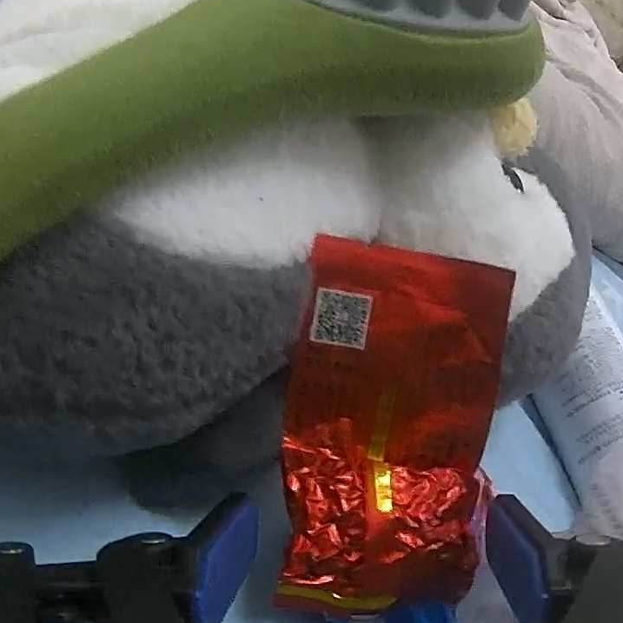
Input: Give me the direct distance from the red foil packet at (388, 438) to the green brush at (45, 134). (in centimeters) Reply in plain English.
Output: Straight-line distance, the red foil packet to the green brush: 10.1 cm.
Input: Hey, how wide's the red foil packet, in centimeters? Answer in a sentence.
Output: The real width of the red foil packet is roughly 4.9 cm.
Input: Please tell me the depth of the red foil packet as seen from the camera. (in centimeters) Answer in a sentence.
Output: The range from the camera to the red foil packet is 15.5 cm.
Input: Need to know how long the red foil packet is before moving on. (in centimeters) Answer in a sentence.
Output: The overall length of the red foil packet works out to 8.7 cm.
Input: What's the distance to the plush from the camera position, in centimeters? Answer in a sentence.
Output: The distance from the camera to the plush comes out to 10.9 cm.
